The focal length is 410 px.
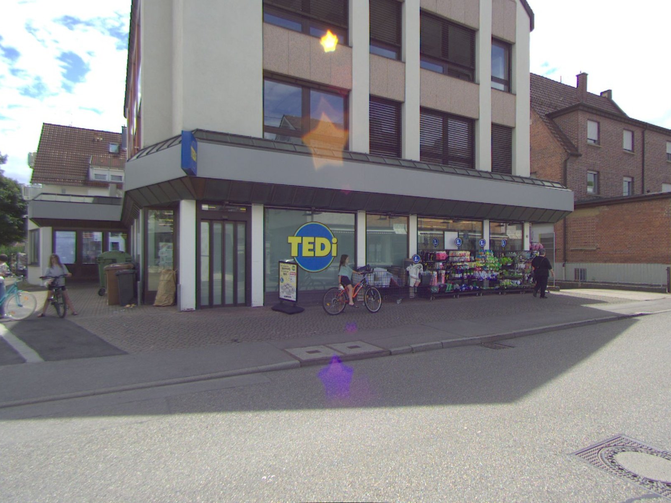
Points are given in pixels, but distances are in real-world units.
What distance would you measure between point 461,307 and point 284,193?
5.45 m

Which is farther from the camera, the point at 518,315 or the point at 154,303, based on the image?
the point at 154,303

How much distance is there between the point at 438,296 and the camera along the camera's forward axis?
12612mm

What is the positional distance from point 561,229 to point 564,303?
1347 centimetres

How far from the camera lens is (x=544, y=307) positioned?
10.9m

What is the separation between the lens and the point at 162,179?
959 centimetres

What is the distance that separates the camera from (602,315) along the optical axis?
400 inches

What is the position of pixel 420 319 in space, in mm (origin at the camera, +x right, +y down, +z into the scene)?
(1898, 1459, 9169)

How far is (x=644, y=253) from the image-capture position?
19.8 meters

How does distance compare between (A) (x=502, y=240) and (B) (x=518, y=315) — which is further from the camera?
(A) (x=502, y=240)

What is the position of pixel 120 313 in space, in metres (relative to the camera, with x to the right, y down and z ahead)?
(-4.64, 1.28, 9.06)

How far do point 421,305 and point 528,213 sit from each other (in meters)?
6.38

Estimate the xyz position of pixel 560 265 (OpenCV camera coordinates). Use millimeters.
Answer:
(13026, 760, 23505)

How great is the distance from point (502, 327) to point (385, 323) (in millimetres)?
2428

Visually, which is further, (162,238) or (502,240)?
(502,240)

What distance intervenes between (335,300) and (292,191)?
110 inches

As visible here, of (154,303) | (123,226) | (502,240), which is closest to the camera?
(154,303)

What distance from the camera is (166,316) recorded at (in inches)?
346

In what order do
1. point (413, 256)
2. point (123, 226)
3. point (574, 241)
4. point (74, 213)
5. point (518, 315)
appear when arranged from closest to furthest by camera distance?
1. point (518, 315)
2. point (413, 256)
3. point (74, 213)
4. point (123, 226)
5. point (574, 241)

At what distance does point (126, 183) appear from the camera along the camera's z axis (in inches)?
421

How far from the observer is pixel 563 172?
77.3 ft

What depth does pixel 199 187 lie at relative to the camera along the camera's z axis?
30.3 ft

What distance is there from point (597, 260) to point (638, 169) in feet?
33.5
